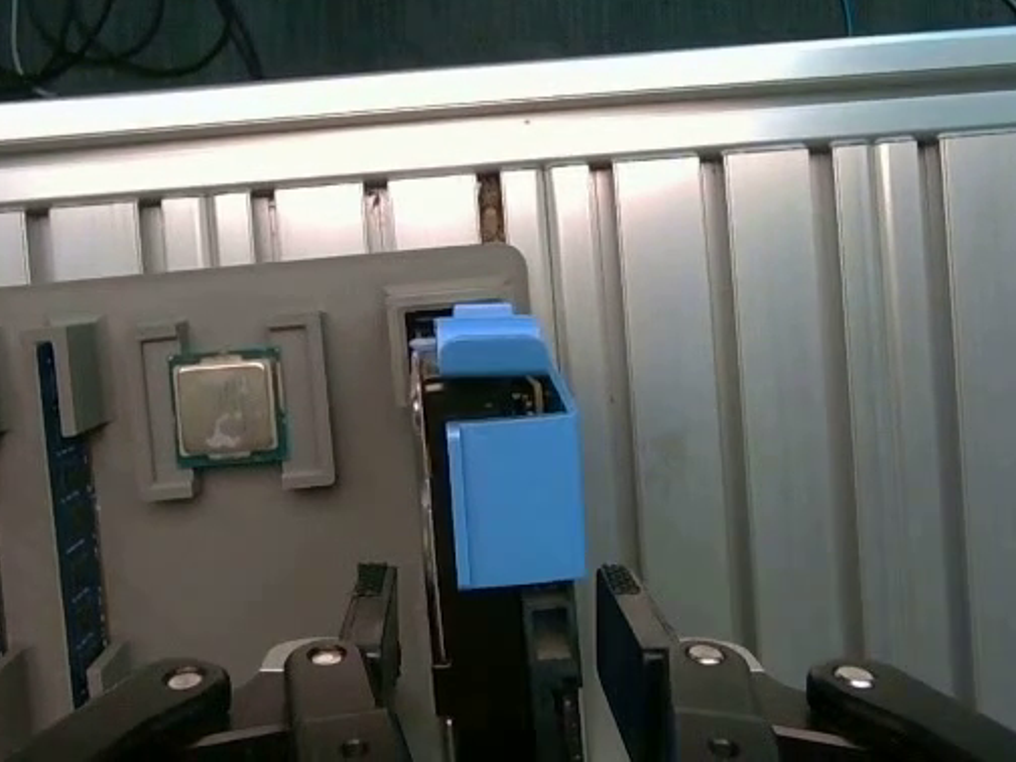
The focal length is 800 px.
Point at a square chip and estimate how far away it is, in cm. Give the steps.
Location: (228, 418)
Edges: (223, 353), (233, 464)
Span in the image = sqrt((233 - 223)^2 + (464 - 353)^2) = 111 px
Real span ≈ 3.7 cm
Depth = focal length * real span / span in the image = 800 * 3.7 / 111 = 26.7 cm
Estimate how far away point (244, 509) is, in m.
0.274
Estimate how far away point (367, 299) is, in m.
0.273
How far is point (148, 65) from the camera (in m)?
1.120
